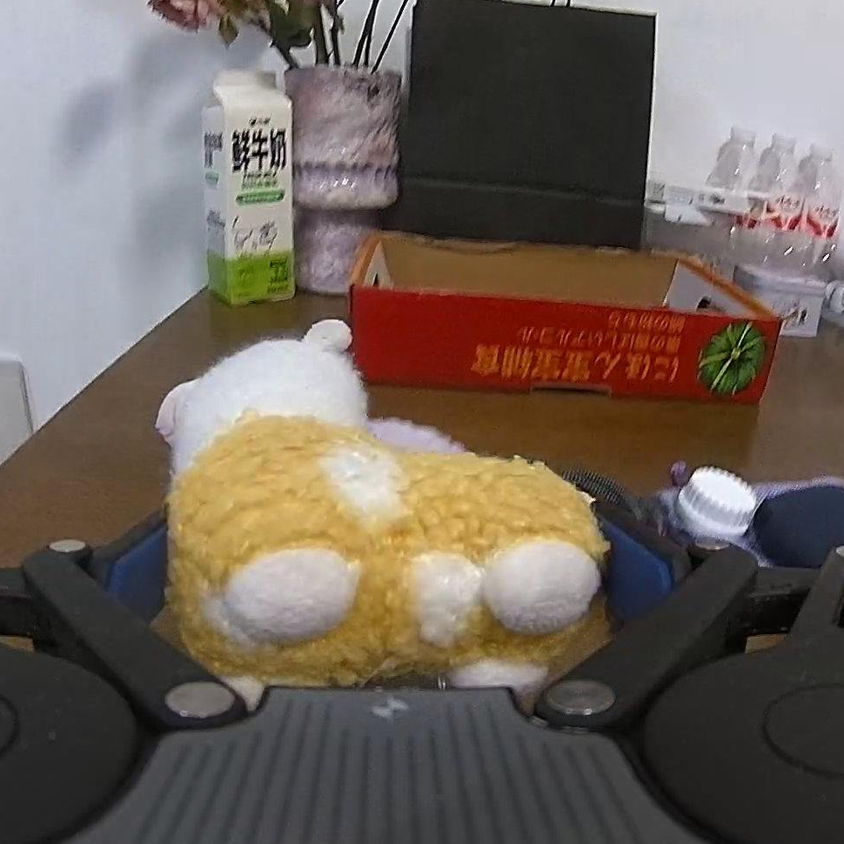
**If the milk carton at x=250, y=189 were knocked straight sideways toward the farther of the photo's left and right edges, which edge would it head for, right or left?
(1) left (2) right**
2

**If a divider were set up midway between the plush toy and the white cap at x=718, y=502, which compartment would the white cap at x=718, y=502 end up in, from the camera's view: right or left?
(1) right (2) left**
1

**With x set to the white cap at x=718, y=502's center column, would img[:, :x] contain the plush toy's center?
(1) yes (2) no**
1

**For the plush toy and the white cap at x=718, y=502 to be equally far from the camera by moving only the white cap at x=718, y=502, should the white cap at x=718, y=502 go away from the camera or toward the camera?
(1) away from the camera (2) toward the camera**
2

